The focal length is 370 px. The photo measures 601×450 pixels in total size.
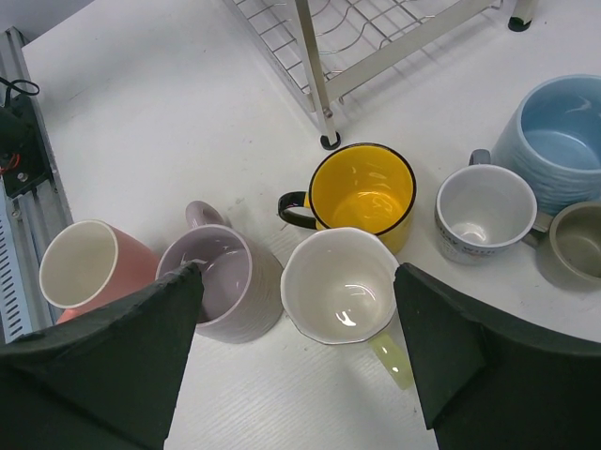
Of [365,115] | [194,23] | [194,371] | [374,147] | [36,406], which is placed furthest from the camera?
[194,23]

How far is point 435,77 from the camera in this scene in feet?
1.400

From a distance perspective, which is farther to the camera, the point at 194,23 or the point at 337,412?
the point at 194,23

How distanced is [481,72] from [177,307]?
434mm

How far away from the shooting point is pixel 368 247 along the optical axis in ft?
0.872

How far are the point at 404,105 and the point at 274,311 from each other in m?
0.275

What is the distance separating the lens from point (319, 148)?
0.428 metres

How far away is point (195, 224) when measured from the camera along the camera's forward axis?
0.339 metres

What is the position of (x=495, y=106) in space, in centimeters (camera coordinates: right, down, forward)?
(21.0, -13.2, 39.4)

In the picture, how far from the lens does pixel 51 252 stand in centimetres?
33.4

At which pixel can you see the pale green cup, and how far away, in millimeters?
(340, 287), 353 millimeters

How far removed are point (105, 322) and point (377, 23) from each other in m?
0.511

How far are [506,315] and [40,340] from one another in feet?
0.347

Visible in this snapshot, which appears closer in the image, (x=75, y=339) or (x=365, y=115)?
(x=75, y=339)

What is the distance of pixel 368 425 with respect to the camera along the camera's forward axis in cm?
31.1

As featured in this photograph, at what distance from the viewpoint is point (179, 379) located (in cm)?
12.4

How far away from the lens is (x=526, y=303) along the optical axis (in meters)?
0.316

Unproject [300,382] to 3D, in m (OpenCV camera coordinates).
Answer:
(-0.001, 0.143, 0.337)
